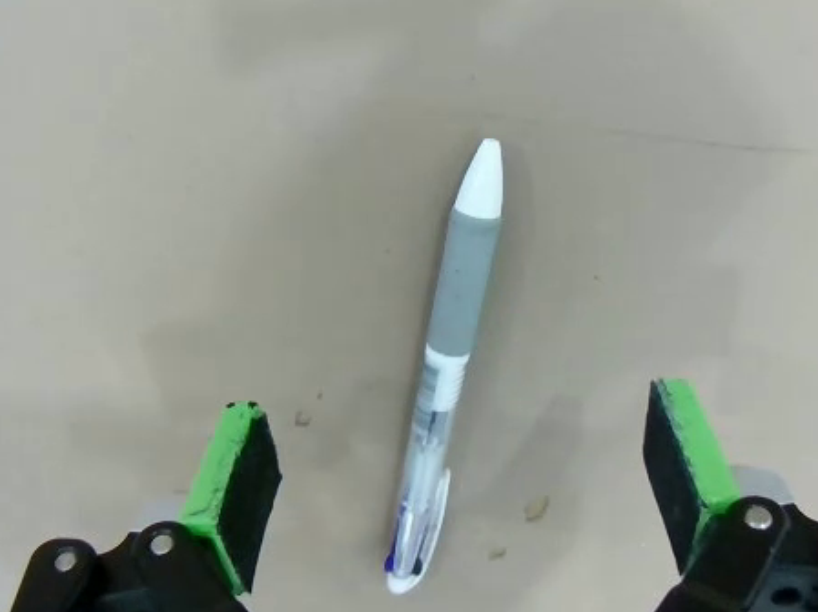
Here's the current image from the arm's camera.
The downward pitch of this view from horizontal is 61°.
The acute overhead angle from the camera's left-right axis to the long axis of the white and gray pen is 81°.
